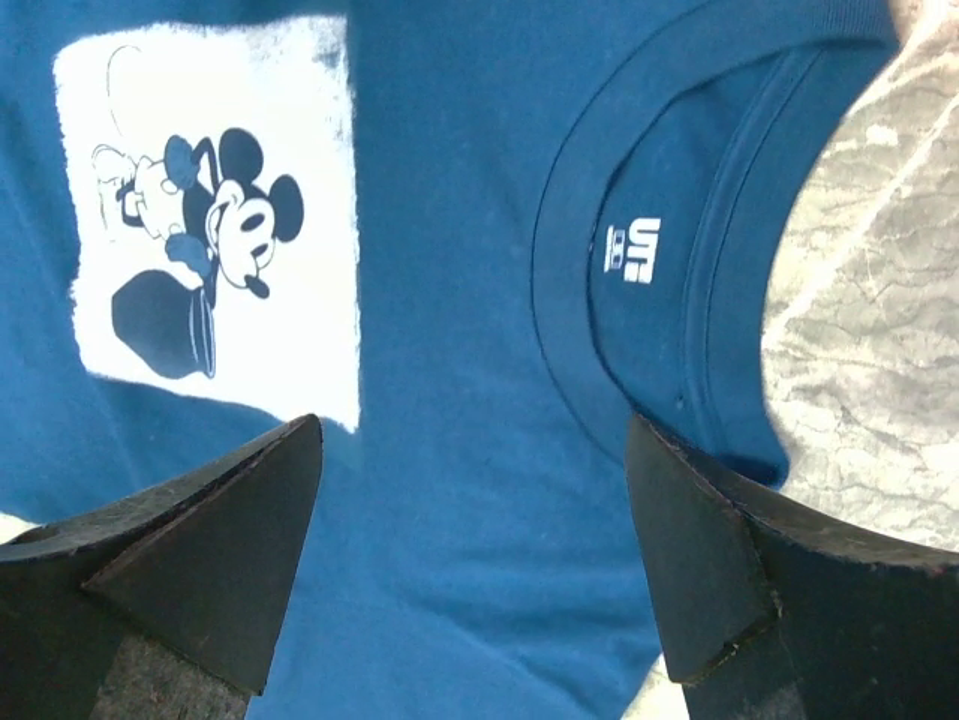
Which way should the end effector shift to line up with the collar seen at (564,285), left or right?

right

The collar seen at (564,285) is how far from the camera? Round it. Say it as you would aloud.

nine inches

